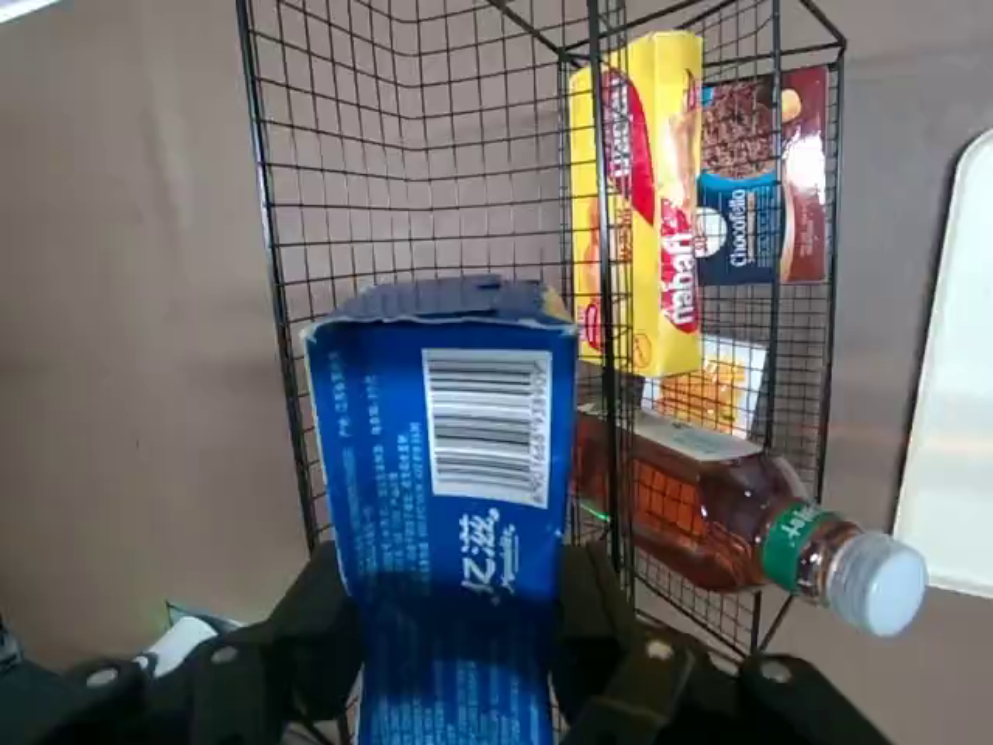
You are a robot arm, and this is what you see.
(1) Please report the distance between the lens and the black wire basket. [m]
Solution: About 0.660 metres.
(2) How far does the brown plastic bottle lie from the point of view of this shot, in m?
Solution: About 0.302 metres.
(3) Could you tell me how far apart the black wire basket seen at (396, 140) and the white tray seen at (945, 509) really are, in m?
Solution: About 0.642 metres.
